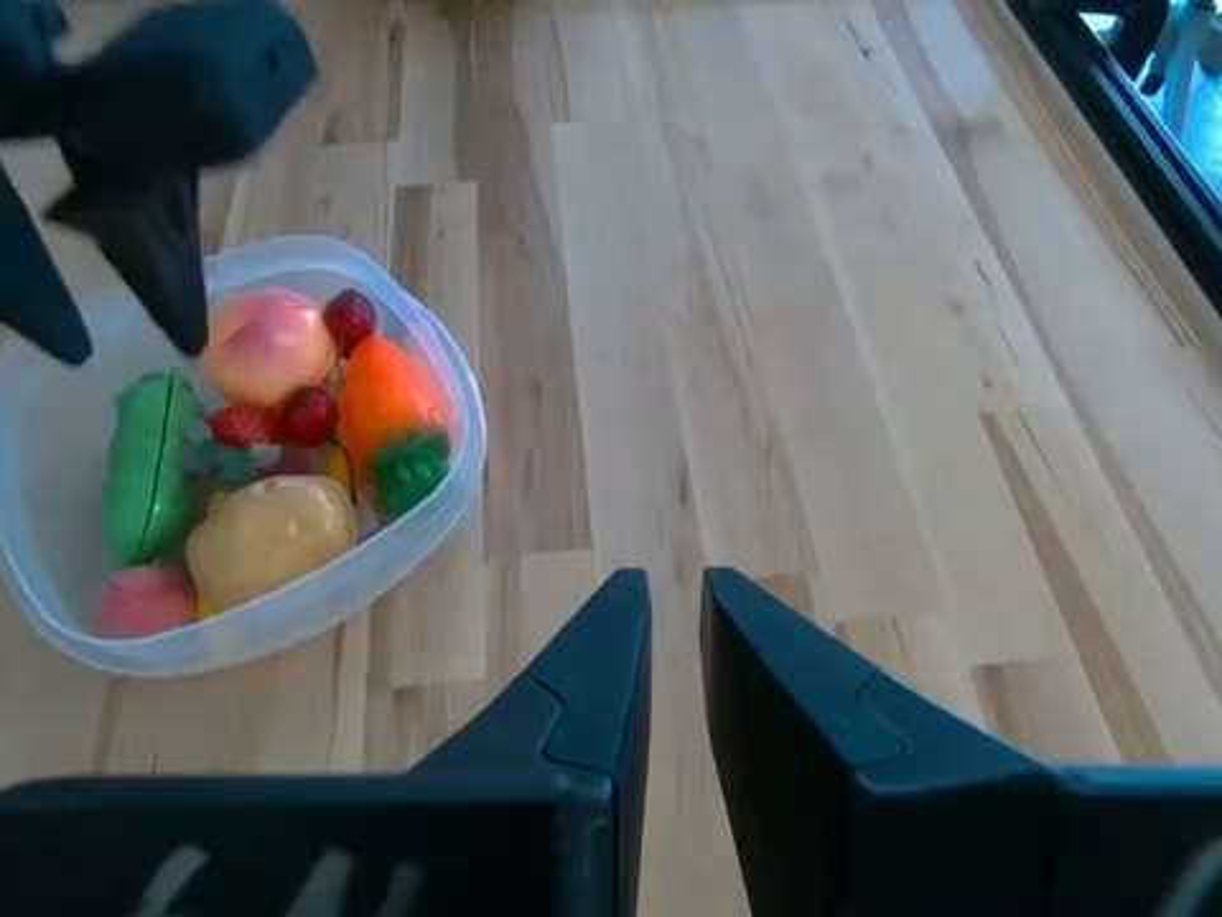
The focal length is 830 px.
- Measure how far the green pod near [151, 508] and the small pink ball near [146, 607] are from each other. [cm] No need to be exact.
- About 4 centimetres apart.
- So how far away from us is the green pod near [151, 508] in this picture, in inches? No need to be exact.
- The camera is 12 inches from the green pod near [151, 508].
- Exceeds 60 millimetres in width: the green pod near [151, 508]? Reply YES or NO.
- NO
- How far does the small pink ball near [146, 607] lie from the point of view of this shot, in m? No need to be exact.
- 0.29 metres, roughly.
